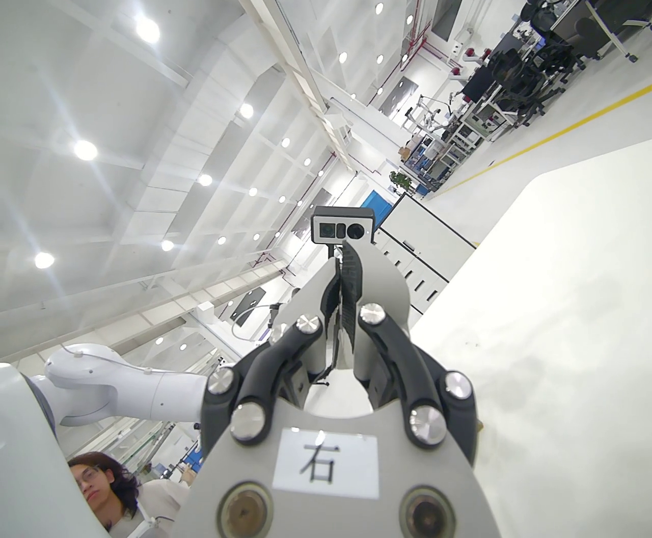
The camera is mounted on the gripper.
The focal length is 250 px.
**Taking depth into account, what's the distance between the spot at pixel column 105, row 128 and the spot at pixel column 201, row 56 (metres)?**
1.25

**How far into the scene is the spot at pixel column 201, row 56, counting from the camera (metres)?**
2.46

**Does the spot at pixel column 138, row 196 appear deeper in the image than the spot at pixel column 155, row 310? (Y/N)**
N

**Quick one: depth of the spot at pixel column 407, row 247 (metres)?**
2.26

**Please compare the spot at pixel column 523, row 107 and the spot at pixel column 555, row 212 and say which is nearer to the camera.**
spot at pixel column 555, row 212

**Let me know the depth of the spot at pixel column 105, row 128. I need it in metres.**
2.20

